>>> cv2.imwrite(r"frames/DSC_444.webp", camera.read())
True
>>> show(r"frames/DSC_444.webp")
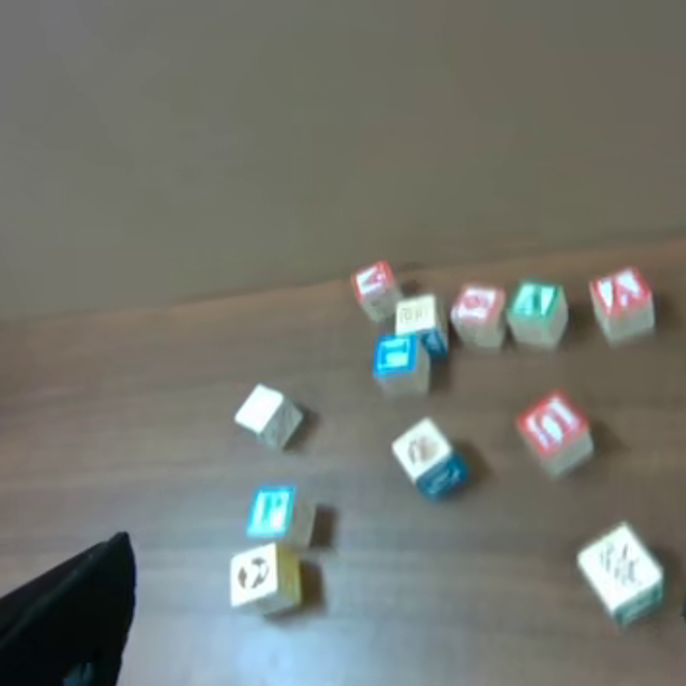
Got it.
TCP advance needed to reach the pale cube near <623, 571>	0.15 m.
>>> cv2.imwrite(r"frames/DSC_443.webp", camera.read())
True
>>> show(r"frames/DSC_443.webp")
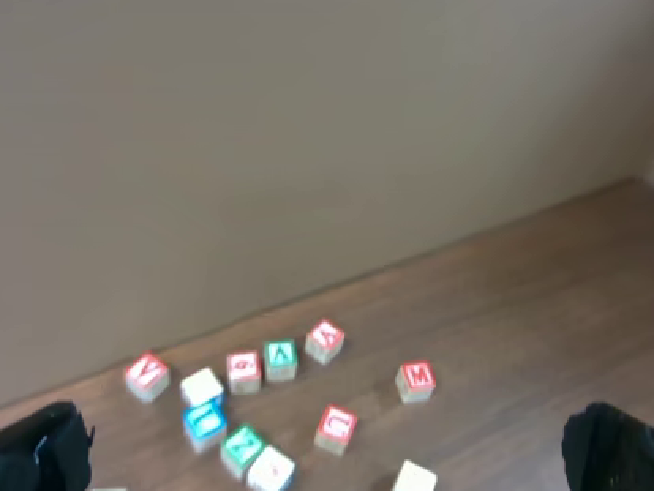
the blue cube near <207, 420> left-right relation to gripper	Left.
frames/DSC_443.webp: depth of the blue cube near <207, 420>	0.47 m.
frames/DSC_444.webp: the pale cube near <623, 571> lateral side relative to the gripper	Right.
